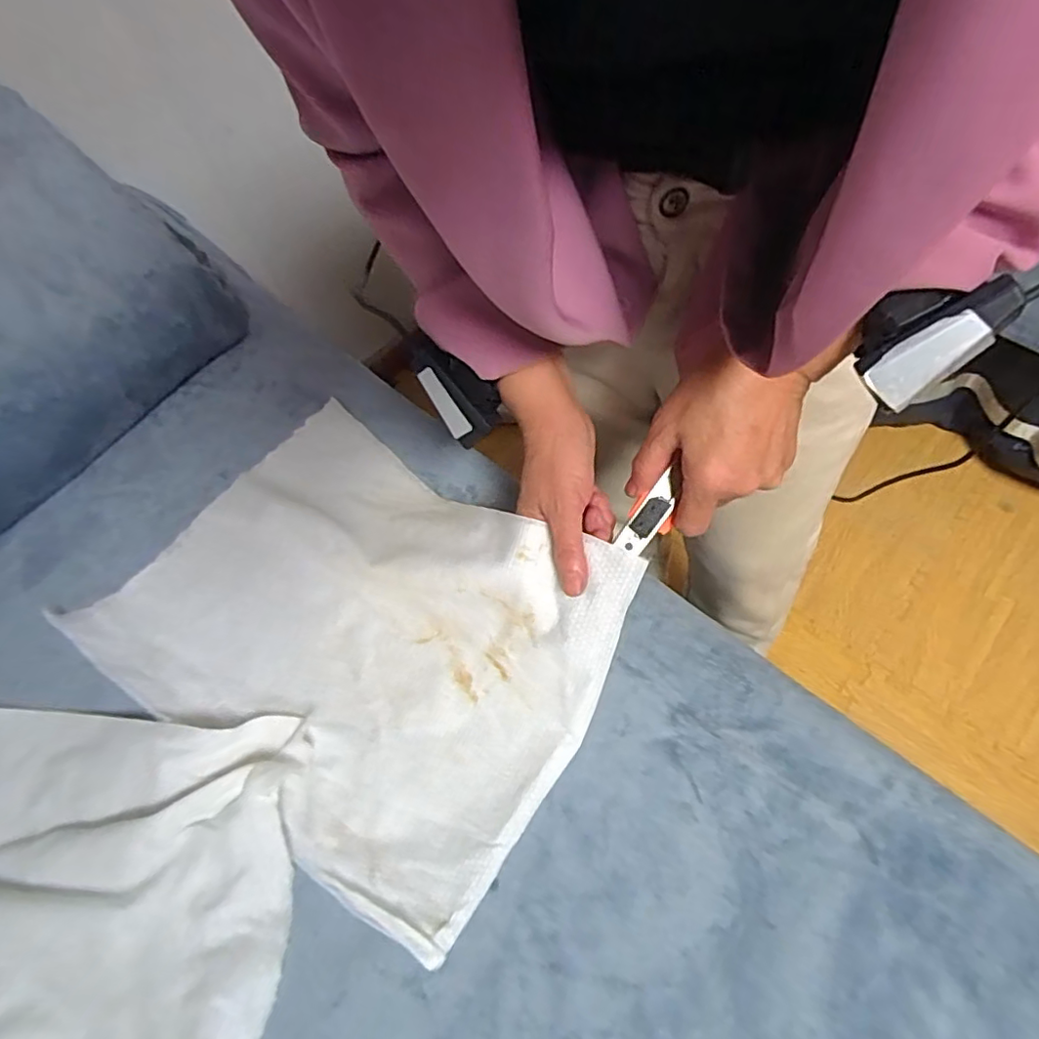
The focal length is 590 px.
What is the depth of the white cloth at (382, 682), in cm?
43.8
